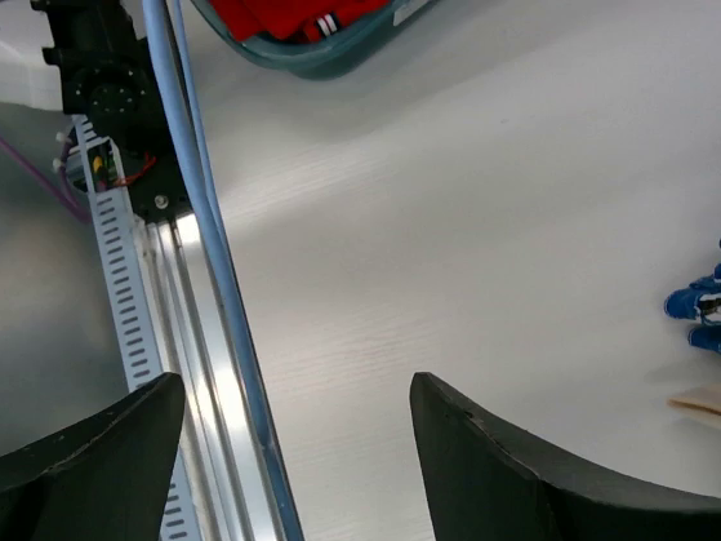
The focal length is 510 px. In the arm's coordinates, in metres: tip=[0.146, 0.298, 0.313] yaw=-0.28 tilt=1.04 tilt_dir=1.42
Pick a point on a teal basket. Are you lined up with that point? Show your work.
Teal basket: at (326, 58)
Going straight down, the gripper lands at: (370, 389)
Offset right in the image ≈ -0.026 m
Offset up in the image ≈ 0.263 m
Image right, in the arm's axes = (cos(yaw), sin(yaw)) = (cos(-0.28), sin(-0.28)) = (0.961, -0.276)
Image up, in the arm's axes = (-sin(yaw), cos(yaw)) = (0.276, 0.961)
Move = offset right × image right + offset up × image up = -0.026 × (0.961, -0.276) + 0.263 × (0.276, 0.961) = (0.048, 0.260) m
Target = tip + move = (0.146, 0.298) + (0.048, 0.260) = (0.194, 0.558) m
Distance to move = √(0.048² + 0.260²) = 0.264 m
Lined up (within 0.02 m)? 0.264 ≥ 0.02, so no
